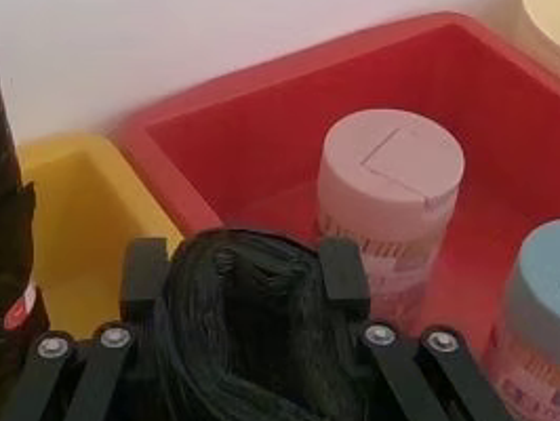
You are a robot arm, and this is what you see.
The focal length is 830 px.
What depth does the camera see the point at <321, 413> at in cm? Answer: 14
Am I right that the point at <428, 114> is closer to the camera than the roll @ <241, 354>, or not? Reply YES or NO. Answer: NO
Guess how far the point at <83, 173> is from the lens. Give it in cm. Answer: 32
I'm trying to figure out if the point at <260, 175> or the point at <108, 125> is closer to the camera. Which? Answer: point at <108, 125>
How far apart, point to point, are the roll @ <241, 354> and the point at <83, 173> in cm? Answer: 18
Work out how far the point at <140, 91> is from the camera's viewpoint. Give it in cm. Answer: 32
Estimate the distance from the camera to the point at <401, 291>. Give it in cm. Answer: 32
